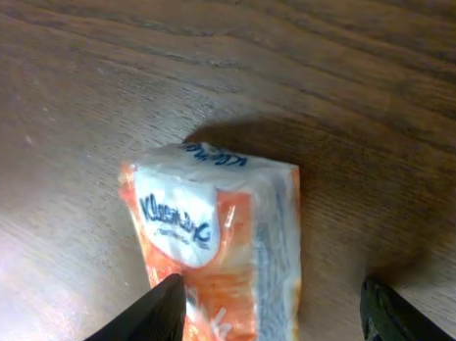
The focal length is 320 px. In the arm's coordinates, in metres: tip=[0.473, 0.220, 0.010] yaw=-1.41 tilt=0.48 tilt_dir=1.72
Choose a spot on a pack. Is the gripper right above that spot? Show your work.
Pack: pixel (218, 244)
Going straight down, the gripper lands at: (271, 291)
Gap right in the image ≈ -0.008 m
Gap up in the image ≈ 0.024 m
Image right, in the arm's axes = (cos(yaw), sin(yaw)) = (cos(-1.41), sin(-1.41)) = (0.160, -0.987)
Image up, in the arm's axes = (-sin(yaw), cos(yaw)) = (0.987, 0.160)
Move = gap right × image right + gap up × image up = -0.008 × (0.160, -0.987) + 0.024 × (0.987, 0.160) = (0.022, 0.012) m
Goal = tip + move = (0.473, 0.220) + (0.022, 0.012) = (0.495, 0.232) m
Length of the move = √(0.022² + 0.012²) = 0.025 m
Lined up (within 0.02 m)? 0.025 ≥ 0.02, so no
